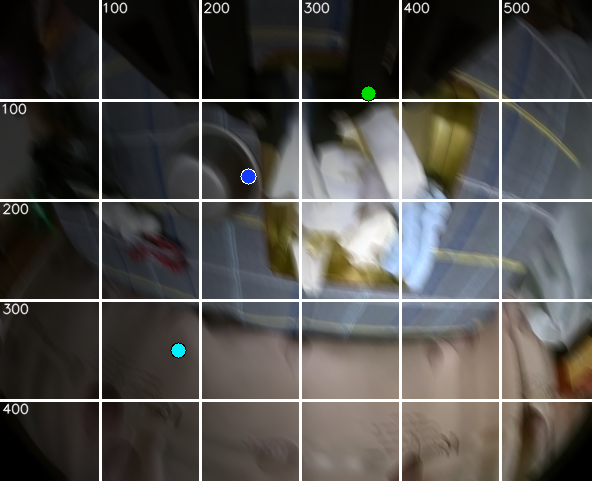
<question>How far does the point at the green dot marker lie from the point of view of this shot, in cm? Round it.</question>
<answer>Approx. 6 centimetres.</answer>
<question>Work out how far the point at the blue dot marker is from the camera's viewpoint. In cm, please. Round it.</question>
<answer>Approx. 24 centimetres.</answer>
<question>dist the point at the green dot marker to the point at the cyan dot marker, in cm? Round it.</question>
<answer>Approx. 49 centimetres.</answer>
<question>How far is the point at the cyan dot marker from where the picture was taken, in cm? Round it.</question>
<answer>Approx. 36 centimetres.</answer>
